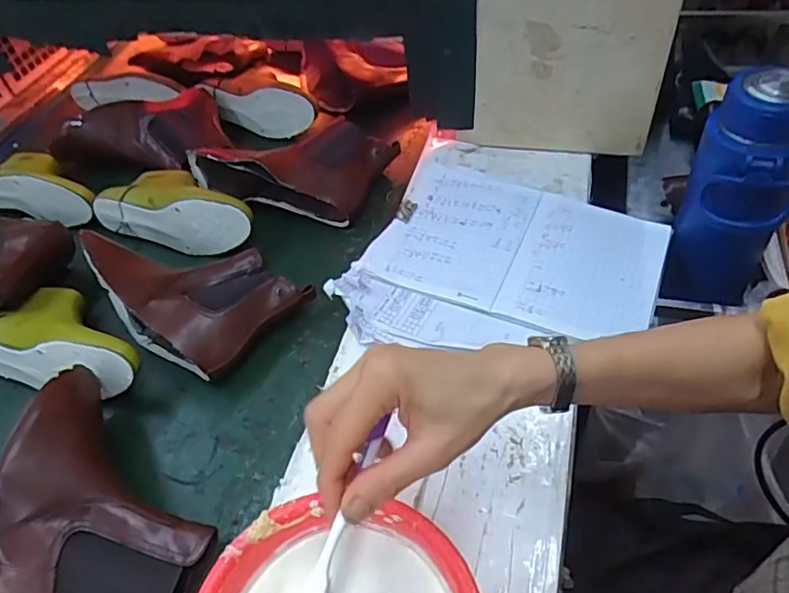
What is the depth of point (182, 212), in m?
0.746
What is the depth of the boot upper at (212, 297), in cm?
66.3
